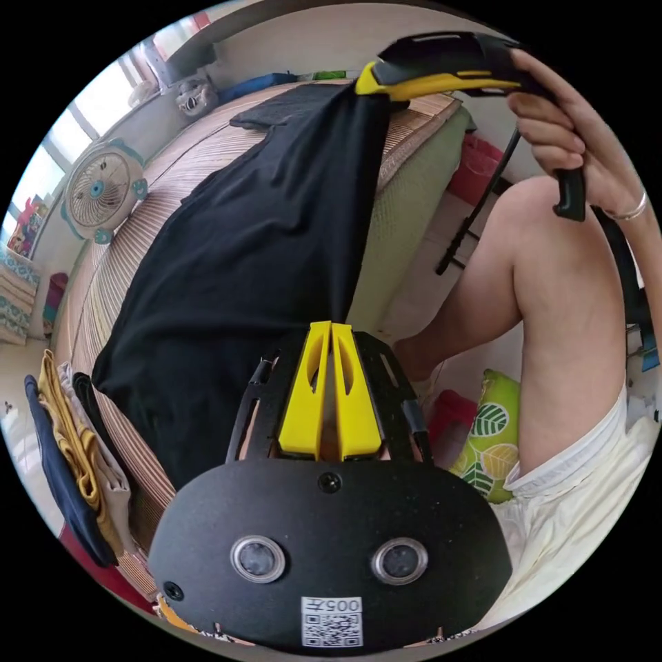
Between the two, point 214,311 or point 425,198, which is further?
point 425,198

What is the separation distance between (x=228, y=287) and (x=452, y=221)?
1170 mm

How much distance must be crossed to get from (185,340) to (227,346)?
0.072 m

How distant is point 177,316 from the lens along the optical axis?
8.47 inches

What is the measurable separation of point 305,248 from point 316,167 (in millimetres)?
153

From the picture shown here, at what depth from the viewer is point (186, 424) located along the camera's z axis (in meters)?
0.193

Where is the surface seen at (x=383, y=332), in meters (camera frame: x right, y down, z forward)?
(0.196, -0.017, 0.766)

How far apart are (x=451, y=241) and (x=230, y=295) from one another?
41.95 inches

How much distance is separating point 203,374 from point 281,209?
0.245m

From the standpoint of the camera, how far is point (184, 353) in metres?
0.212

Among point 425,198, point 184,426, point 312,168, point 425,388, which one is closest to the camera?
point 184,426

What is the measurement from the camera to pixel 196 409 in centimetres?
19.8

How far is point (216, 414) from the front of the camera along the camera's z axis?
0.196 meters

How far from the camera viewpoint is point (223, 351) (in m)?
0.211

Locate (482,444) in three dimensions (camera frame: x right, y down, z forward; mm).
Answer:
(303, 220, 292)

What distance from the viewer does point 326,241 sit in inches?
8.72

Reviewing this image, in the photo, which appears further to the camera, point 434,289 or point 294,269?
point 434,289

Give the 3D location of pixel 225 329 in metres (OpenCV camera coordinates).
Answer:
(-0.128, -0.008, 0.210)

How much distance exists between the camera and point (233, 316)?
0.212m

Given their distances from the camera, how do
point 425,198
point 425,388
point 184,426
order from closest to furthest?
point 184,426 → point 425,198 → point 425,388

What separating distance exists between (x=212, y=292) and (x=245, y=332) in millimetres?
79

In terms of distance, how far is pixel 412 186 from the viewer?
10.38 inches
